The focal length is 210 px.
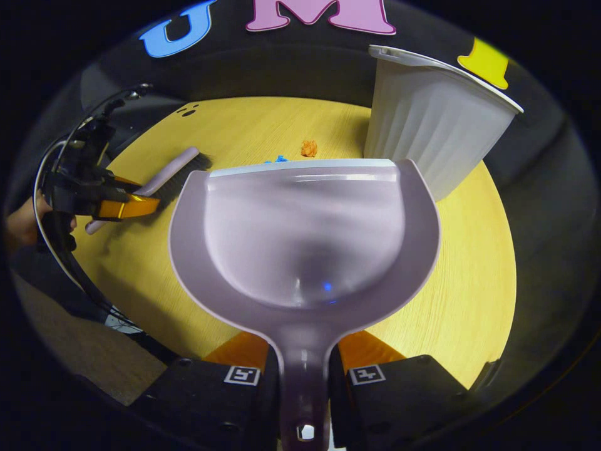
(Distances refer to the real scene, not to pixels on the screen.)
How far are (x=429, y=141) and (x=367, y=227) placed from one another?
15.1 cm

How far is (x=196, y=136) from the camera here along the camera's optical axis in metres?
0.435

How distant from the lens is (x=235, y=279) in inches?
6.05

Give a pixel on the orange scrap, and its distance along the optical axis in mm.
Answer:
(309, 148), 352 mm

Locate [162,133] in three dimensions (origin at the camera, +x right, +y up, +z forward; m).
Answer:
(-0.460, 0.353, 0.483)

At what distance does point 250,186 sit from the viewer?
0.569 ft

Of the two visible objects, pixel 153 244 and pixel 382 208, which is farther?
pixel 153 244

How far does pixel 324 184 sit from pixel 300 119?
1.228 feet

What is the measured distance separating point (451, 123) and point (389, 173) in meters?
0.105

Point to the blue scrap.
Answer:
(279, 159)

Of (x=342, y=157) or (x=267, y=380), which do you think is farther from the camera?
(x=342, y=157)

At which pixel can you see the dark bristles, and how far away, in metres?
(196, 163), 0.329 metres

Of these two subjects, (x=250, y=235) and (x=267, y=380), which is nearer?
(x=267, y=380)

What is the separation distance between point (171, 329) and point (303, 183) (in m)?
0.271

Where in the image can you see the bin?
[432, 119]

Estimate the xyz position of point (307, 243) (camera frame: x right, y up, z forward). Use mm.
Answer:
(6, -16, 162)

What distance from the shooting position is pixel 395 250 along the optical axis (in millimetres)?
149

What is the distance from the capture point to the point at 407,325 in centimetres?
18.8

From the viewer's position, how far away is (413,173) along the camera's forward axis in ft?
0.493

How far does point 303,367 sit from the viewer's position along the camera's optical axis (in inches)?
3.06

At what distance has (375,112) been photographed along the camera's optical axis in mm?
221

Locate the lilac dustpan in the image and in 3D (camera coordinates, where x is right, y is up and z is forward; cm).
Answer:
(307, 232), at (0.6, -0.6, 16.5)
